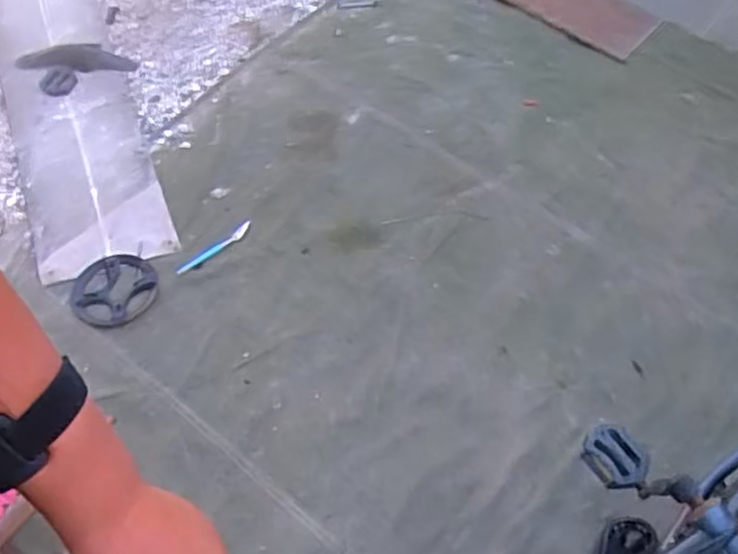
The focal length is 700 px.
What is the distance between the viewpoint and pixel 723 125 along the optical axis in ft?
5.488

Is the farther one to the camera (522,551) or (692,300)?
(692,300)

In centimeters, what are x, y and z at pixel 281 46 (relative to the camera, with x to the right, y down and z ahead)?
(-23.7, -62.6, 188.8)

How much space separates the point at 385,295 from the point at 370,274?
5.7cm

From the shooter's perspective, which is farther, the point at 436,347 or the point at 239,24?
the point at 239,24

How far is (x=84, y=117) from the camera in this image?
5.814ft

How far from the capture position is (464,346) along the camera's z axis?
141.7 cm

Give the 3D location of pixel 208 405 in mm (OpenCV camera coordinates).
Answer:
(-306, 244, 1321)

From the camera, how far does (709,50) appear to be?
176.9 centimetres

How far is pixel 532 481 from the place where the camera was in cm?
126.2

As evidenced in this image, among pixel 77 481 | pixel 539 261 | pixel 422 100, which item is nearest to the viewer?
pixel 77 481

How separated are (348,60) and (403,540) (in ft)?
3.886

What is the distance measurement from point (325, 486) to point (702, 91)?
4.235 ft

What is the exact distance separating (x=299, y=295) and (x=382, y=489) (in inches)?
16.80

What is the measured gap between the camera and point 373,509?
4.131ft

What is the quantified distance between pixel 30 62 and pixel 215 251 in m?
0.914

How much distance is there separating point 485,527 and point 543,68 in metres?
1.100

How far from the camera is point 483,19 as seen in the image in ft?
6.048

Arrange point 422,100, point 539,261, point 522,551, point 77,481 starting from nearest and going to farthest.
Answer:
point 77,481 → point 522,551 → point 539,261 → point 422,100

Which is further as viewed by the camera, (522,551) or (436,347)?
(436,347)

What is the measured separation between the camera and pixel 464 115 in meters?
1.708

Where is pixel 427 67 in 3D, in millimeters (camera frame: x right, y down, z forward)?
(149, -536, 1792)

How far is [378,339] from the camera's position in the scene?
4.669ft
